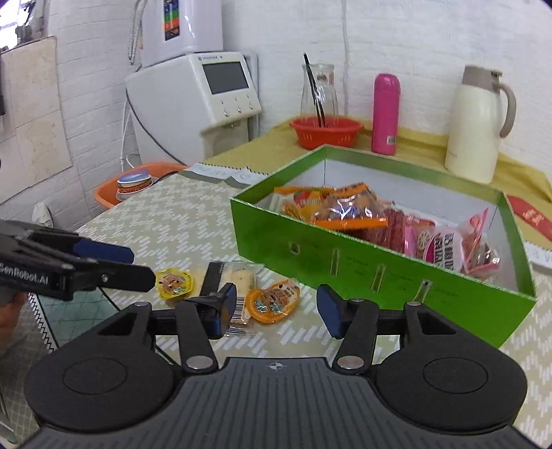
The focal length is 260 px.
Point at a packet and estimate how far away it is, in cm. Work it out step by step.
Location: (271, 304)
Opposite edges: (248, 311), (299, 294)
Apparent size = √((299 - 248)² + (311 - 294)²) = 54 px
Real size ≈ 4.5 cm
Depth = focal length × real size / apparent size = 260 × 4.5 / 54 = 21.7 cm
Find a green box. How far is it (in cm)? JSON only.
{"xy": [307, 253], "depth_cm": 20.9}
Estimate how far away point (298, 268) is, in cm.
22.7
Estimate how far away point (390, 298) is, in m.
0.179
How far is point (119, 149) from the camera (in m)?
0.879
